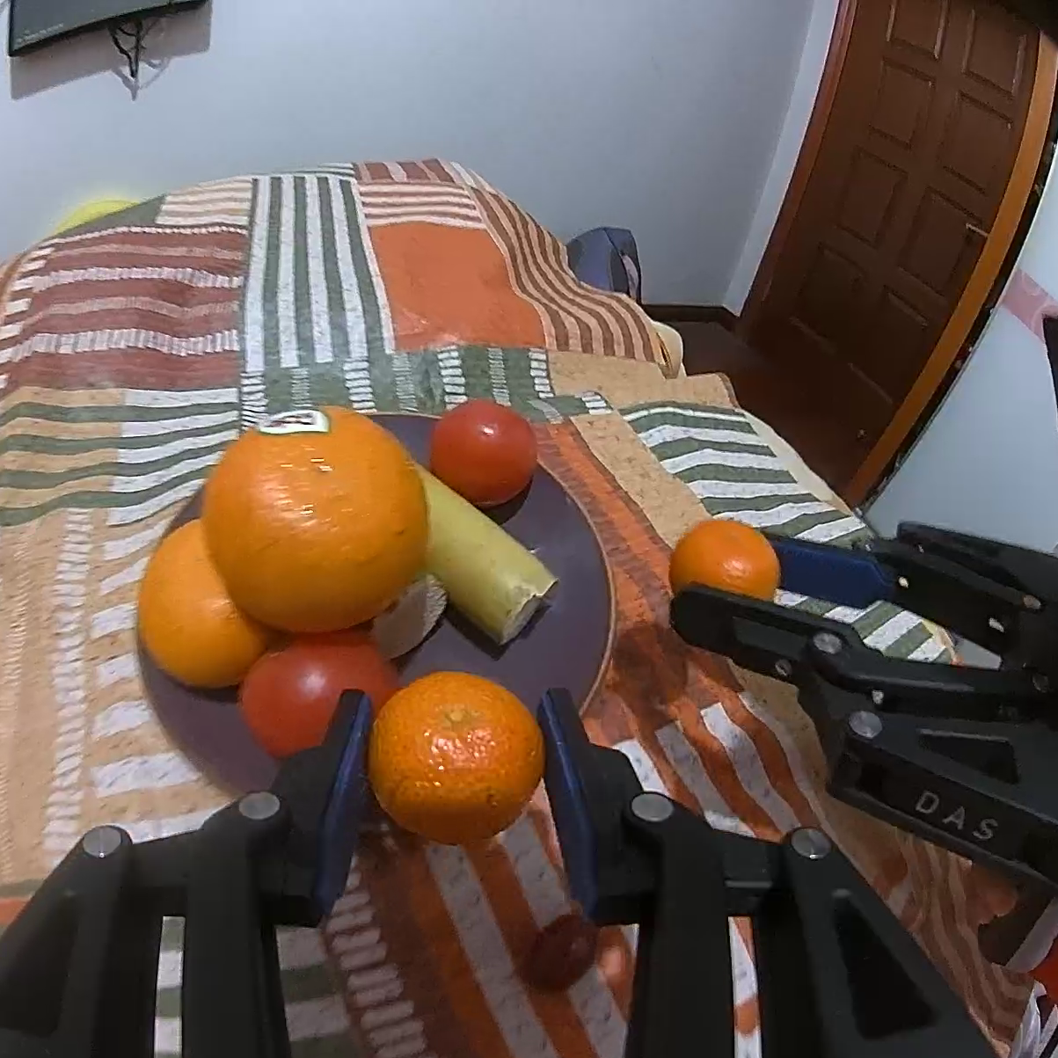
**If the large orange at (313, 506) were put where the tomato at (484, 446) is and the tomato at (484, 446) where the large orange at (313, 506) is, would the tomato at (484, 446) be moving away from the camera?**
No.

**If the picture were mirrored vertically, on which side of the tomato at (484, 446) would the large orange at (313, 506) show up, right or left?**
Left.

**Which way would a fan aimed from the large orange at (313, 506) at the tomato at (484, 446) push the air, left or right as seen by the camera?**
Right.

